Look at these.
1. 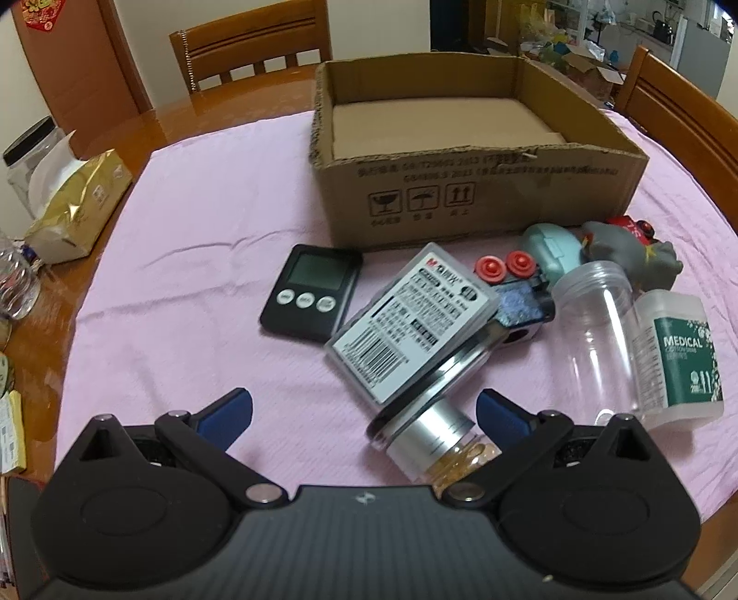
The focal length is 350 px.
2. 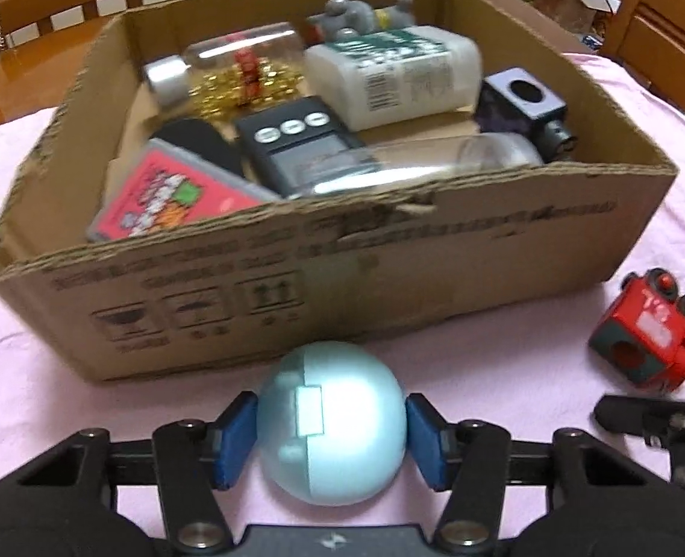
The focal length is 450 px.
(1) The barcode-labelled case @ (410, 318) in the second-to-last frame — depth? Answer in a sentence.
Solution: It's roughly 18.3 centimetres from the lens.
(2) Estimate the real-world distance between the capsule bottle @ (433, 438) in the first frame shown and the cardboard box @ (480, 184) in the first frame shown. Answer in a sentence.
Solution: My estimate is 15.5 centimetres.
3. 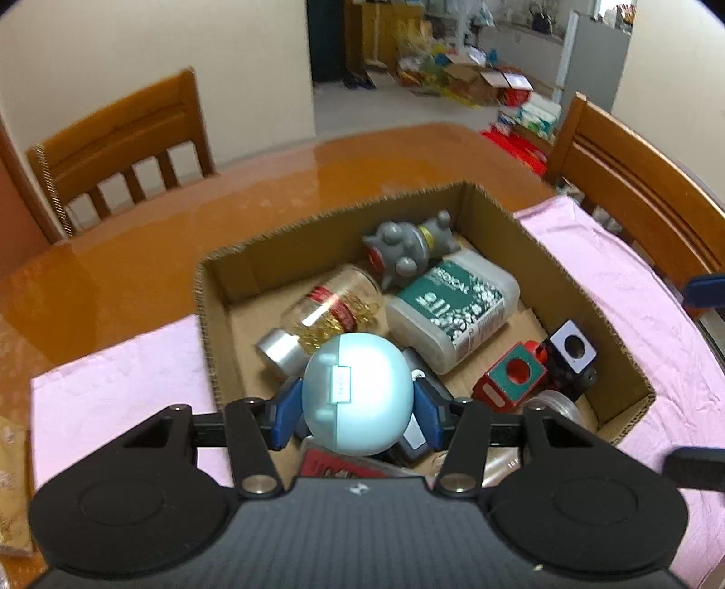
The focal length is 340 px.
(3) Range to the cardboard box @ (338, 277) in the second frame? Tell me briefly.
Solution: Close to 14.3 centimetres.
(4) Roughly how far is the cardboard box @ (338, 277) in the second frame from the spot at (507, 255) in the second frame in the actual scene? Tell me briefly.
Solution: Roughly 6.3 centimetres in a straight line.
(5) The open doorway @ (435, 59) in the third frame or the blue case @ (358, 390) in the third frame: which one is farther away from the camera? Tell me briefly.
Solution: the open doorway
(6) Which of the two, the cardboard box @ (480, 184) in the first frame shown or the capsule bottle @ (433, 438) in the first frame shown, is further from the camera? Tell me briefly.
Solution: The cardboard box, I'd say.
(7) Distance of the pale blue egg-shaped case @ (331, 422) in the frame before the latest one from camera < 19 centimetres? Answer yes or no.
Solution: yes
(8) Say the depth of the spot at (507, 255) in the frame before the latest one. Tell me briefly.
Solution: 15.6 centimetres or so.
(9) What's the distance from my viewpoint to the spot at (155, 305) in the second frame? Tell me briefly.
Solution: 13.2 centimetres from the camera.
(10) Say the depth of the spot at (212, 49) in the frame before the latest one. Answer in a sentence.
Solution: It's roughly 22.8 centimetres from the lens.
